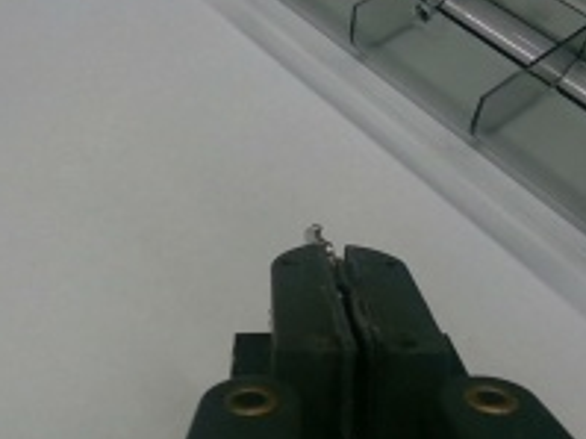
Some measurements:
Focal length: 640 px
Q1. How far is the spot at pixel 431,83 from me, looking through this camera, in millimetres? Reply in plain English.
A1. From where the picture was taken, the spot at pixel 431,83 is about 240mm away.

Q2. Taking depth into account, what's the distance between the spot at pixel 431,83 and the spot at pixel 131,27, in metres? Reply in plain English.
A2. A straight line from the spot at pixel 431,83 to the spot at pixel 131,27 would be 0.12m long.

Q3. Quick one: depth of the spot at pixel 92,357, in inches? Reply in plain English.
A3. Seen from the camera, the spot at pixel 92,357 lies at a depth of 7in.

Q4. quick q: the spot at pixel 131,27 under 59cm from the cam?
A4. yes

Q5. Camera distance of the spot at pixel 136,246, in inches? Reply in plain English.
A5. The spot at pixel 136,246 lies at roughly 8in from the camera.

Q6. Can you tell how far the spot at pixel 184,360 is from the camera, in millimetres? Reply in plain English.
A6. The spot at pixel 184,360 is at a depth of 178mm.

